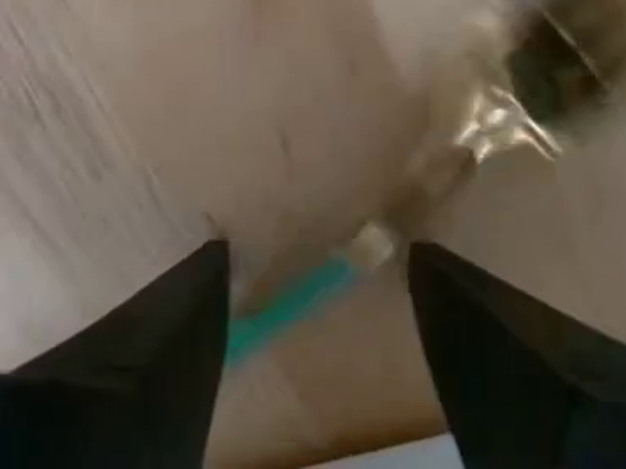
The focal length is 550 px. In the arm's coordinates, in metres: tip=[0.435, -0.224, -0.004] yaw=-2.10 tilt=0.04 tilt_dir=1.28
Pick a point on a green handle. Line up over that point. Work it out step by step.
Green handle: at (288, 308)
Spot straight below the gripper: (326, 262)
Gap right in the picture ≈ -0.007 m
Gap up in the picture ≈ -0.012 m
Picture right, in the arm's axes = (cos(yaw), sin(yaw)) = (cos(-2.10), sin(-2.10)) = (-0.505, -0.863)
Picture up, in the arm's axes = (-sin(yaw), cos(yaw)) = (0.863, -0.505)
Move = gap right * picture right + gap up * picture up = -0.007 * (-0.505, -0.863) + (-0.012) * (0.863, -0.505) = (-0.007, 0.012) m
Target = tip + move = (0.435, -0.224) + (-0.007, 0.012) = (0.428, -0.212) m
Distance to move = sqrt((-0.007)^2 + 0.012^2) = 0.014 m
Lined up before the move (within 0.02 m)? 0.014 < 0.02, so yes
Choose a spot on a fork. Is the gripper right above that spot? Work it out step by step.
Fork: at (493, 129)
Spot straight below the gripper: (326, 262)
Gap right in the picture ≈ 0.029 m
Gap up in the picture ≈ 0.028 m
Picture right, in the arm's axes = (cos(yaw), sin(yaw)) = (cos(-2.10), sin(-2.10)) = (-0.505, -0.863)
Picture up, in the arm's axes = (-sin(yaw), cos(yaw)) = (0.863, -0.505)
Move = gap right * picture right + gap up * picture up = 0.029 * (-0.505, -0.863) + 0.028 * (0.863, -0.505) = (0.010, -0.039) m
Target = tip + move = (0.435, -0.224) + (0.010, -0.039) = (0.445, -0.263) m
Distance to move = sqrt(0.010^2 + (-0.039)^2) = 0.040 m
Lined up (within 0.02 m)? 0.040 >= 0.02, so no
